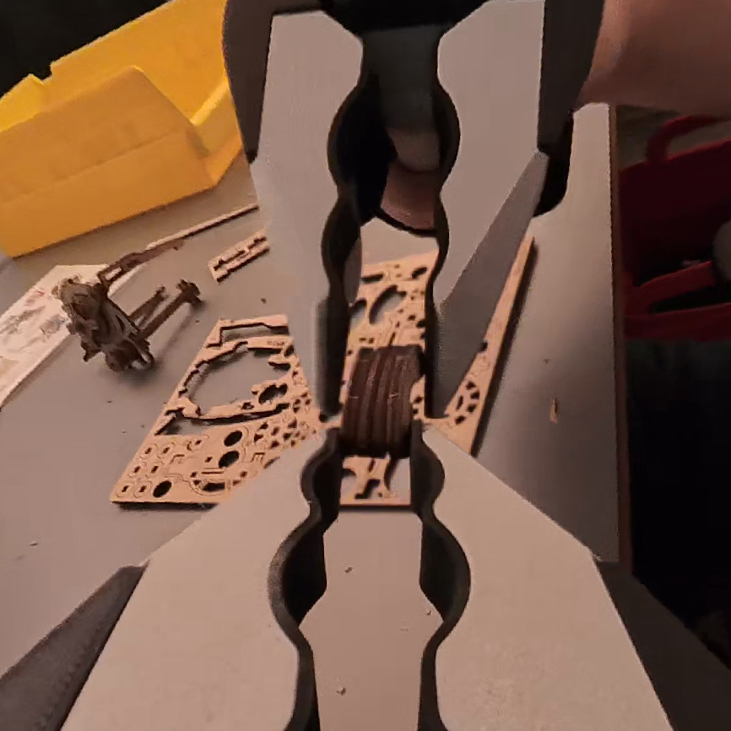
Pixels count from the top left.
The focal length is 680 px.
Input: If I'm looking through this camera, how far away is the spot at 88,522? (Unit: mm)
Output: ~326 mm
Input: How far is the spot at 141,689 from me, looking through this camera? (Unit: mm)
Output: ~71 mm
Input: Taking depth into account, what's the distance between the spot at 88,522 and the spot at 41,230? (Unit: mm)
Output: ~448 mm
